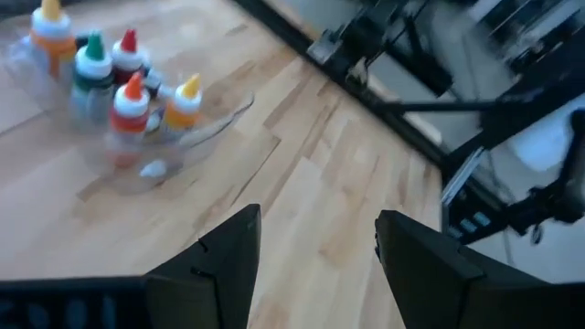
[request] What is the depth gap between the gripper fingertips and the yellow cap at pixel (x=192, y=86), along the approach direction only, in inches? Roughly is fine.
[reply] 9
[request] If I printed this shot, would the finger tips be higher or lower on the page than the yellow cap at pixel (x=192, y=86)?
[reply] lower
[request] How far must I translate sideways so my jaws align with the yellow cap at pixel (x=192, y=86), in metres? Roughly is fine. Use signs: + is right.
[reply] -0.12
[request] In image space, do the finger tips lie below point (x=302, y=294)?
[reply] no
